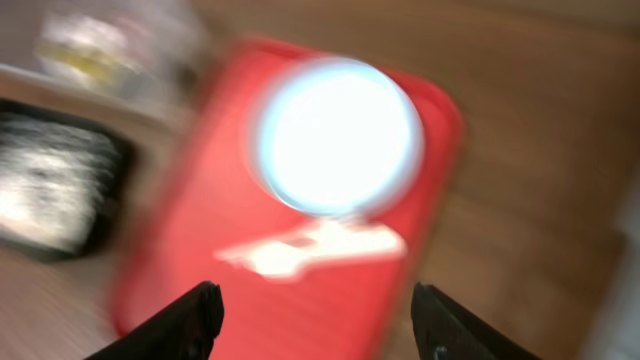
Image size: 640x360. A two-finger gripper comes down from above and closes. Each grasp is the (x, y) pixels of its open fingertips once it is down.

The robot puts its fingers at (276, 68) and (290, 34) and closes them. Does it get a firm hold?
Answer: Yes

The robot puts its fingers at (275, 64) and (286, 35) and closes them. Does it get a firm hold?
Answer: Yes

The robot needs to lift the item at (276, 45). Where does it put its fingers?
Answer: [[275, 61], [284, 38]]

